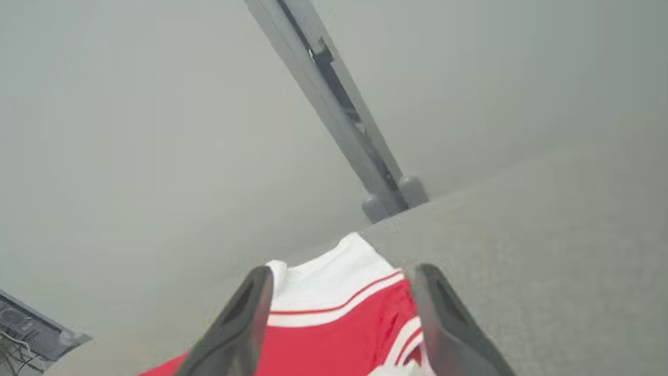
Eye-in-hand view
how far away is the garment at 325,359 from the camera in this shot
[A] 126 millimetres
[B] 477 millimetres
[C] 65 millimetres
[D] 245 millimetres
D
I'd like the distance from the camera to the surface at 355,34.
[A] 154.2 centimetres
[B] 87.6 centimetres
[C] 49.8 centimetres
C
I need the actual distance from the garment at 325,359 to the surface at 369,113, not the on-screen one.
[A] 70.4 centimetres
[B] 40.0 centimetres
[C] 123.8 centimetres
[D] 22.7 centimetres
B
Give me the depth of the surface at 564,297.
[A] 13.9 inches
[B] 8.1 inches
B
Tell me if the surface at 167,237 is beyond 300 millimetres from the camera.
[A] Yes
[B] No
A
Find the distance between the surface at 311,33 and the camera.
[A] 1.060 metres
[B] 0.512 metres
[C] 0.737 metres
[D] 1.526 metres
B
